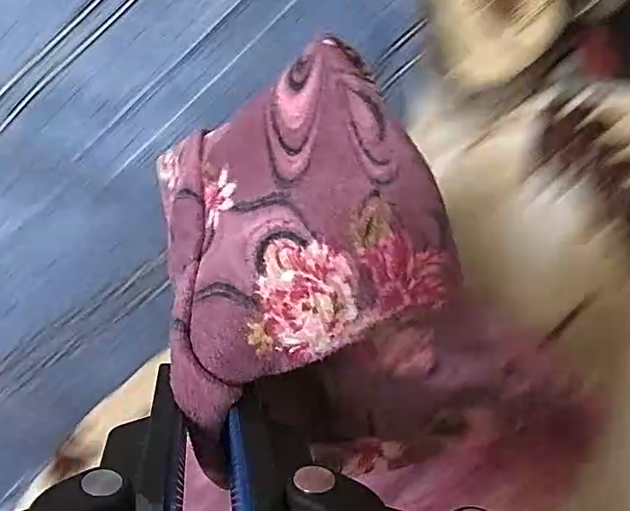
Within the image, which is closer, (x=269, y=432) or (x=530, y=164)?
(x=269, y=432)

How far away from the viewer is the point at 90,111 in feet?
0.840

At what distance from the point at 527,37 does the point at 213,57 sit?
0.174 m

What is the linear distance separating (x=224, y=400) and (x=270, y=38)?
0.233 metres

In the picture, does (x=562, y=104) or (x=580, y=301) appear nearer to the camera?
(x=580, y=301)

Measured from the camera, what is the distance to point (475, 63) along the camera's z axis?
0.273 metres

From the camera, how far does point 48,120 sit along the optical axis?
0.251 m

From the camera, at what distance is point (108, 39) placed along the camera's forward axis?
250 mm

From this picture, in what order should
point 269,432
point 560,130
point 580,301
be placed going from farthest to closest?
point 560,130 > point 580,301 > point 269,432

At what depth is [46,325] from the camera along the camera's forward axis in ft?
0.926

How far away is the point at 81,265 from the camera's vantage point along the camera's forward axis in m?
0.278

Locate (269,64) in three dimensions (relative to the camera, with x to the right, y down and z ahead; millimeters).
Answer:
(-23, -106, 279)

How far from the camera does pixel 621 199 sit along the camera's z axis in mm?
193

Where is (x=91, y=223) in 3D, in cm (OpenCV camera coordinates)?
(-12.3, -1.7, 27.2)

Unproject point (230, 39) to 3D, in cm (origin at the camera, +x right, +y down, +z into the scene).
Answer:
(-4.2, -11.9, 26.9)

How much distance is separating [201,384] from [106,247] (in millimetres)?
208

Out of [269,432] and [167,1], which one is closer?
[269,432]

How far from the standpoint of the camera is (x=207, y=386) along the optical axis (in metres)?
0.096

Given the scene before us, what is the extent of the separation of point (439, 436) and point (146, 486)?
95 millimetres

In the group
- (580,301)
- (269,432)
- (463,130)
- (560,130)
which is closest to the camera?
(269,432)

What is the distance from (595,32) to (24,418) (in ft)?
1.375

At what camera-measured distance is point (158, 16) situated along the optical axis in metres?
0.254
